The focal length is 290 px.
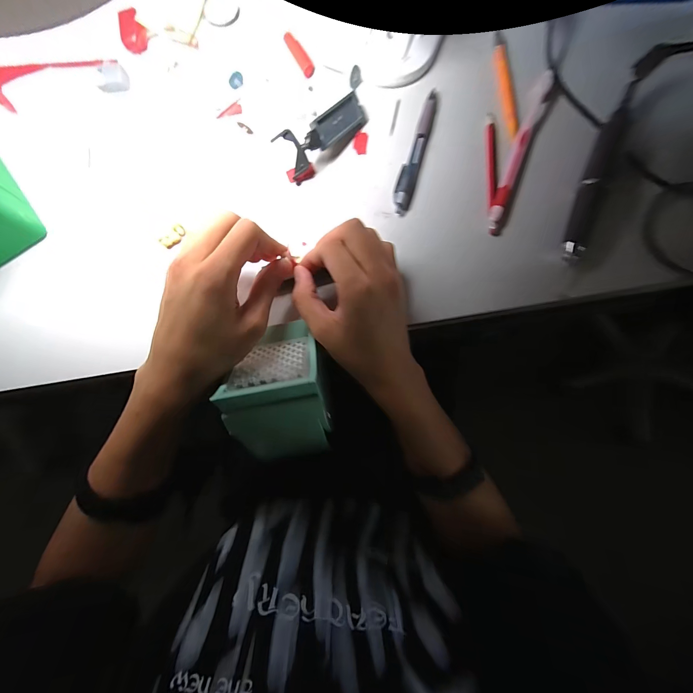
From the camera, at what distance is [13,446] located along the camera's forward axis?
3.132 ft

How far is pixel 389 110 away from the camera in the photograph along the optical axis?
311mm

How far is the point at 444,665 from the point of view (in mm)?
218

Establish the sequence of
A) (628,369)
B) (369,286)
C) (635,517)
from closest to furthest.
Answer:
(369,286) → (635,517) → (628,369)

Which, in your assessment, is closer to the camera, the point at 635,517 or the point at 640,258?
the point at 640,258

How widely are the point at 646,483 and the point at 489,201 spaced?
1082 millimetres

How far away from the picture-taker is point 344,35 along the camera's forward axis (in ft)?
1.009

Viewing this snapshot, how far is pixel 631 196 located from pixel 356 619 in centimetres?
47.3

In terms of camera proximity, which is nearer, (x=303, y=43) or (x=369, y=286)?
(x=369, y=286)

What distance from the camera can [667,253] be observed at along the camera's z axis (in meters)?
0.289

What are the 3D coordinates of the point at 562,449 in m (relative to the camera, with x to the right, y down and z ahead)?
(0.854, 0.407, 1.161)

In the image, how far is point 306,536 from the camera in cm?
30.4

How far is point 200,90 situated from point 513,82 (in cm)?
33.2

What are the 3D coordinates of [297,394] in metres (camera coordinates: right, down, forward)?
(-0.037, 0.036, 0.219)

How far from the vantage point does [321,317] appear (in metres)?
0.232

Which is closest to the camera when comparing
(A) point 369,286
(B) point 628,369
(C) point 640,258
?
(A) point 369,286

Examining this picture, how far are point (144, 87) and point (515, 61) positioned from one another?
0.396 metres

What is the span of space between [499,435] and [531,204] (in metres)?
1.351

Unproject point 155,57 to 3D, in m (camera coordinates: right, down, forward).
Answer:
(-0.207, -0.313, 0.318)

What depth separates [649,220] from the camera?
11.56 inches

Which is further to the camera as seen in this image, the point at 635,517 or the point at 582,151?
the point at 635,517

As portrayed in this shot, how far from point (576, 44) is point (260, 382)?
50.4 centimetres

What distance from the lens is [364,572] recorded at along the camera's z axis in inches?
11.95
